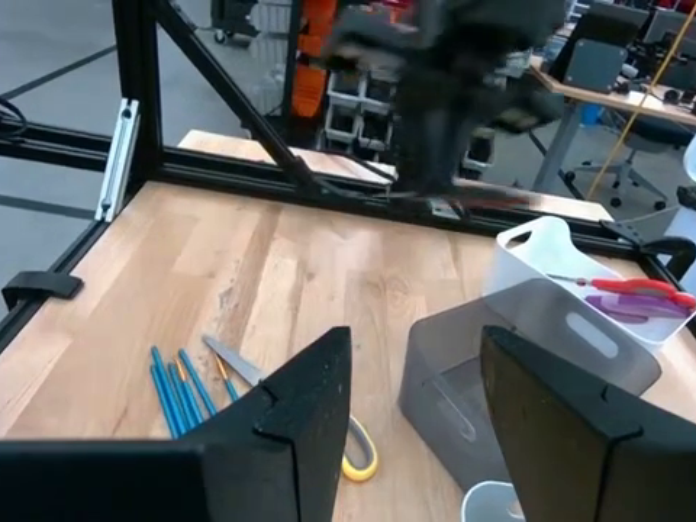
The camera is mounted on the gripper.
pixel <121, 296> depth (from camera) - 467 millimetres
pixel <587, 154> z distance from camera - 3479 millimetres
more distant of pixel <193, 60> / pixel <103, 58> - Pixel <103, 58>
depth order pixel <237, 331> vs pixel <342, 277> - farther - Pixel <342, 277>
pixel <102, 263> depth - 501 millimetres
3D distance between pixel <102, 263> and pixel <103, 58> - 3686 millimetres
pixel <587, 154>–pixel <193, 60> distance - 3594 millimetres
